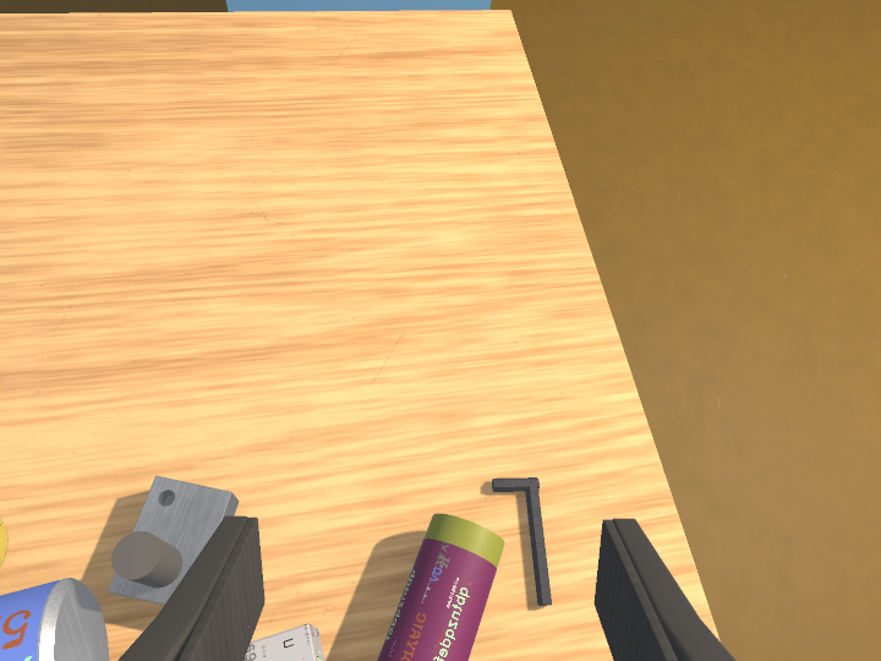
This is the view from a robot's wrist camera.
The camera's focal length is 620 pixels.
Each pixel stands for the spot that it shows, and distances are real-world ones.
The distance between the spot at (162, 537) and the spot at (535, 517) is 22 cm.
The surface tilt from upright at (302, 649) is 90°.
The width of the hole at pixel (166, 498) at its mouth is 1 cm.
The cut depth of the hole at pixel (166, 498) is 1 cm.
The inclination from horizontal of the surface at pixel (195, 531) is 0°.
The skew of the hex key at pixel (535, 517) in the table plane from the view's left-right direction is 87°.
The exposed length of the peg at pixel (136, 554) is 4 cm.
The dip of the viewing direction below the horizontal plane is 62°.
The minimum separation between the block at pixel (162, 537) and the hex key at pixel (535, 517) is 16 cm.
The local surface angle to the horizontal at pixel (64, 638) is 90°.
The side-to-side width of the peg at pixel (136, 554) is 2 cm.
